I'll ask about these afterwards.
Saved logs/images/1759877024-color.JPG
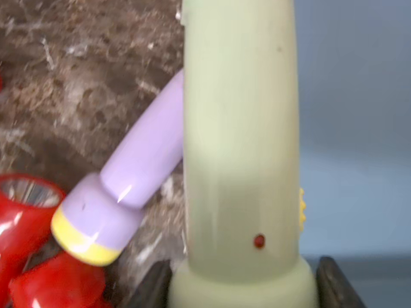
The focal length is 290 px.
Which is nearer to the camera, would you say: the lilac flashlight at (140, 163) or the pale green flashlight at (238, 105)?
The pale green flashlight

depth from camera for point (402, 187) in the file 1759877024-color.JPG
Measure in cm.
19.2 centimeters

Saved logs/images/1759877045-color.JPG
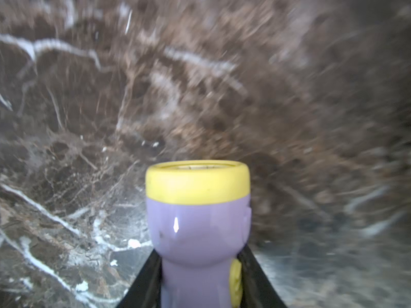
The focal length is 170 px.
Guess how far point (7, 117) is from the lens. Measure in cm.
13.5 centimeters

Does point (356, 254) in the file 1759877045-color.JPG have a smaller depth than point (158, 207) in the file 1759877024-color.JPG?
Yep

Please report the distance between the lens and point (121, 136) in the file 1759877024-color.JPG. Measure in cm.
22.3 centimeters

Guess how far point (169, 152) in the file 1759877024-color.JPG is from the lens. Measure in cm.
18.6 centimeters

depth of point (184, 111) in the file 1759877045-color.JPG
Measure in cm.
11.5 centimeters

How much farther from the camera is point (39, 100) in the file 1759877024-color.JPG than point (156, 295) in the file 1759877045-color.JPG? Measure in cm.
15.7 centimeters

